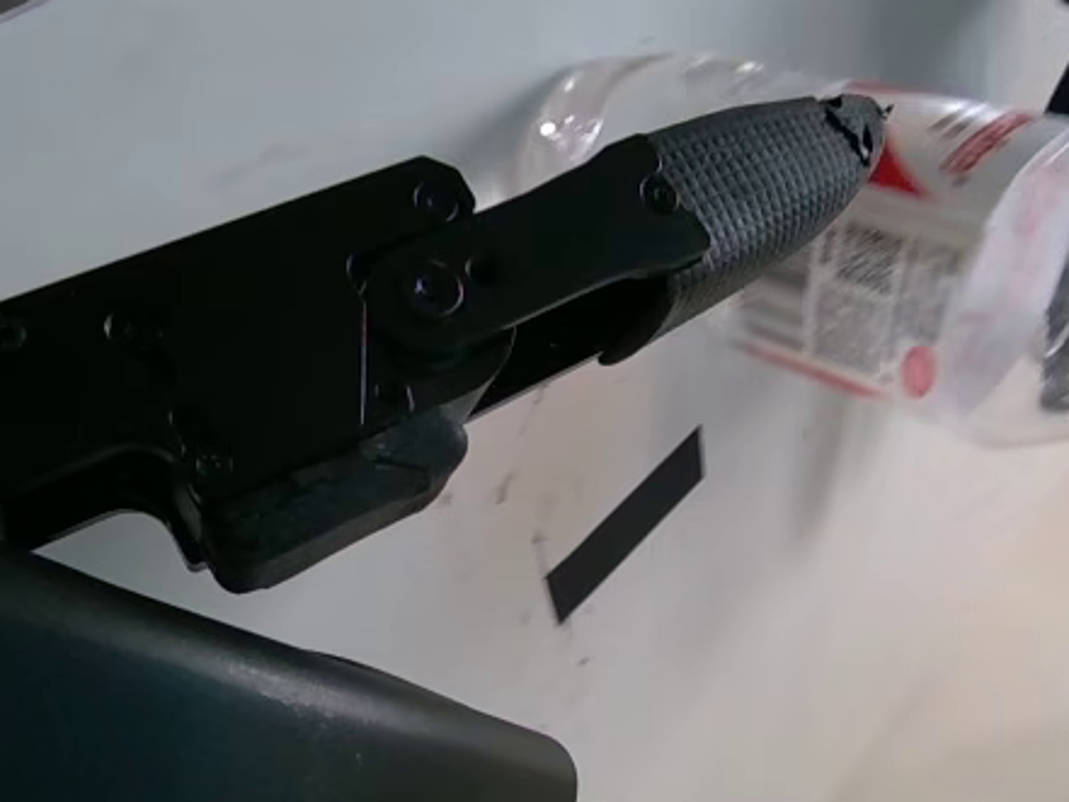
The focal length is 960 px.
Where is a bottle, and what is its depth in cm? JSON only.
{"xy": [1033, 277], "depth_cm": 15.5}
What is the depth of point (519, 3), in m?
0.207
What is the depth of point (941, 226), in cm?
15.9
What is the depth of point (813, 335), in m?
0.184
